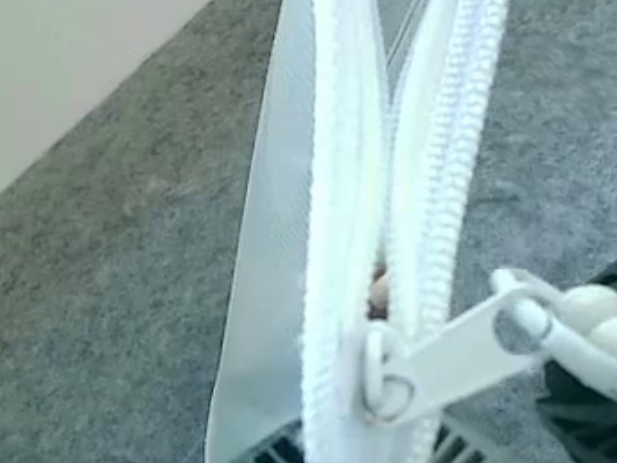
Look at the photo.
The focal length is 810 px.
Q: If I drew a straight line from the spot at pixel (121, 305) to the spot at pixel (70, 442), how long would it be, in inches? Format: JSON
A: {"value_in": 2.4}
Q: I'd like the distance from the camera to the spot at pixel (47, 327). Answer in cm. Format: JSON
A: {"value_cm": 36.9}
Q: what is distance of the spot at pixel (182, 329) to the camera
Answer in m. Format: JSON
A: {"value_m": 0.331}
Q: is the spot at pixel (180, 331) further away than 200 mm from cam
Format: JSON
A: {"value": true}
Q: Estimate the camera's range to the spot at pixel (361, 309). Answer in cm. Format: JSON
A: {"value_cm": 10.3}
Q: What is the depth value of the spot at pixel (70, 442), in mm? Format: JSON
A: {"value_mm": 322}
